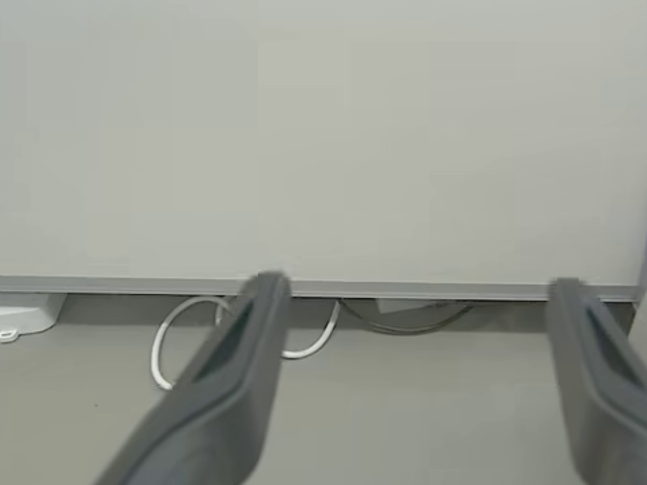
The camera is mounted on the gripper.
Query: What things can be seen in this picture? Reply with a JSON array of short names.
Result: ["large pale panel", "white cable", "thin darker cable", "white object at the left edge", "grey surface", "two grey gripper fingers"]
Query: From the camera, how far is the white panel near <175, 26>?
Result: 582 mm
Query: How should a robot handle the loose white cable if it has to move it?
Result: Grip it lightly and avoid yanking it.
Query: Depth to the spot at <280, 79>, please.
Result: 589 mm
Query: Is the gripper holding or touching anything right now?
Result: No, its fingers are open with nothing between them that it appears to be gripping.
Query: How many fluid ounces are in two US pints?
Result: 32 US fluid ounces
